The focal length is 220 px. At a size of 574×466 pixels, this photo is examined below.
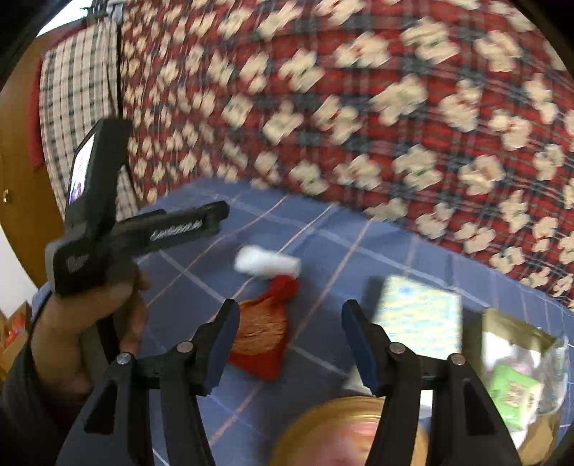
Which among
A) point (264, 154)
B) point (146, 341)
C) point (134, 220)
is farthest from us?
point (264, 154)

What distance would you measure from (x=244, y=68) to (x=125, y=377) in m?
0.458

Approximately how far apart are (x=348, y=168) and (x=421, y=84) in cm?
19.2

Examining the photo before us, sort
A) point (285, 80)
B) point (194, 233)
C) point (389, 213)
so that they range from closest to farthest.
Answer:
point (194, 233) → point (285, 80) → point (389, 213)

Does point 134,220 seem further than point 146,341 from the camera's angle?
No

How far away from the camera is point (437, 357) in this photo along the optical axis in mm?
137

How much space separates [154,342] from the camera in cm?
20.1

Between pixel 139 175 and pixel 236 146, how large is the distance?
567 mm

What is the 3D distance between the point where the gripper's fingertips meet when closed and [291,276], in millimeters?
115

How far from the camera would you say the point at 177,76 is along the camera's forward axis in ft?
1.233

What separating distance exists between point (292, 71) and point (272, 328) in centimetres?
36.9

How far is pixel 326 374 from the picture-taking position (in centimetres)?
18.9

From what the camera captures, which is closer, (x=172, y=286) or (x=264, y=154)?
(x=172, y=286)

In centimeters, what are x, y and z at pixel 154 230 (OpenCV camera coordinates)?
(-8.5, -1.0, 11.9)

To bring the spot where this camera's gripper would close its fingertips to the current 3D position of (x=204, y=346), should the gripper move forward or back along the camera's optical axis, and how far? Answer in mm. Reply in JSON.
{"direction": "back", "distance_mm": 55}

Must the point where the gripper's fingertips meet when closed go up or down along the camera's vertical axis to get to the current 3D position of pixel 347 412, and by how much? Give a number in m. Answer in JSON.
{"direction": "down", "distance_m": 0.080}

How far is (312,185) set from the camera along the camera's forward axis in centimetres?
41.3

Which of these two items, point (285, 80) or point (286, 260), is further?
point (285, 80)

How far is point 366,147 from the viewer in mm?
308

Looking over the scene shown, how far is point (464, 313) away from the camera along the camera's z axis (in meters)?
0.225

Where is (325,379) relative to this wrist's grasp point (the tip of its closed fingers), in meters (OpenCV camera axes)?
(0.034, 0.092, 0.055)

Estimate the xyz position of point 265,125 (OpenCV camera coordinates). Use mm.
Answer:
(-45, -228, 370)

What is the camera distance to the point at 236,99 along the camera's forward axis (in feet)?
1.173

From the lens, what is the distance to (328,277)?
0.288 m

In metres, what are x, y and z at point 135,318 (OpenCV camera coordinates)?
(-0.119, 0.055, 0.134)

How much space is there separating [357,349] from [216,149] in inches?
21.56

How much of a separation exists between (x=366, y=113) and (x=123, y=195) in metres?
0.957
